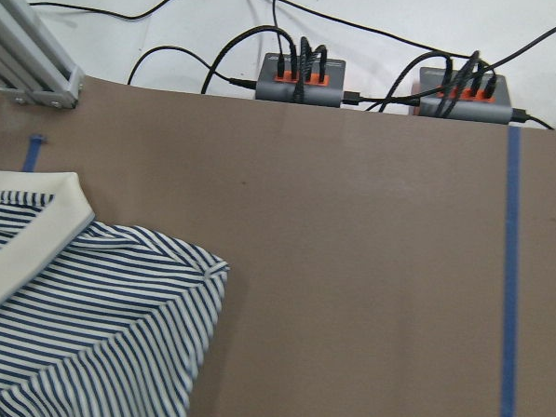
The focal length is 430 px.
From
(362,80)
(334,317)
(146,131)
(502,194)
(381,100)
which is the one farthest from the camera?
(362,80)

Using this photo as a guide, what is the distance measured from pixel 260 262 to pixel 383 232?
9.9 cm

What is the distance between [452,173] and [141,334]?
27.5 centimetres

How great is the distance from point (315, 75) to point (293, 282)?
241 millimetres

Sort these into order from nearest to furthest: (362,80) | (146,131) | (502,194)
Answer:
(502,194), (146,131), (362,80)

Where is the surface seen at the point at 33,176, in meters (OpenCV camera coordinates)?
(-0.202, -0.027, 0.357)

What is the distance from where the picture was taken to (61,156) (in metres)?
0.37

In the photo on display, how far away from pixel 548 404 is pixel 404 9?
0.44 m

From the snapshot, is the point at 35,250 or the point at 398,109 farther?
the point at 398,109

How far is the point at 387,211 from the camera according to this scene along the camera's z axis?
0.34 m

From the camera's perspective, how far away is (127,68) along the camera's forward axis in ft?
1.70

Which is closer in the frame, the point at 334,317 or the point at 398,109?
the point at 334,317

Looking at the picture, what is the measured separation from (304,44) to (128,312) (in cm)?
28.8

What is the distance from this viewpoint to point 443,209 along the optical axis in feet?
1.12

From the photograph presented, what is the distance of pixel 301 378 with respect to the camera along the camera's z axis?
0.31 meters

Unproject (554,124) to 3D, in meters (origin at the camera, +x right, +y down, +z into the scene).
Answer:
(0.302, -0.092, 0.466)

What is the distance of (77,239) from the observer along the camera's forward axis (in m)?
0.33

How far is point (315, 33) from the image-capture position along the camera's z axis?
516mm

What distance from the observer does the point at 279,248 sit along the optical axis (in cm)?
33.9

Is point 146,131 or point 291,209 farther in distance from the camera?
point 146,131

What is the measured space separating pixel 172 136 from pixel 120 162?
1.94 inches

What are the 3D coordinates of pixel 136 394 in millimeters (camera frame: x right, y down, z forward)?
(-101, 133, 311)

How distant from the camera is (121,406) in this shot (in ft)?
1.02
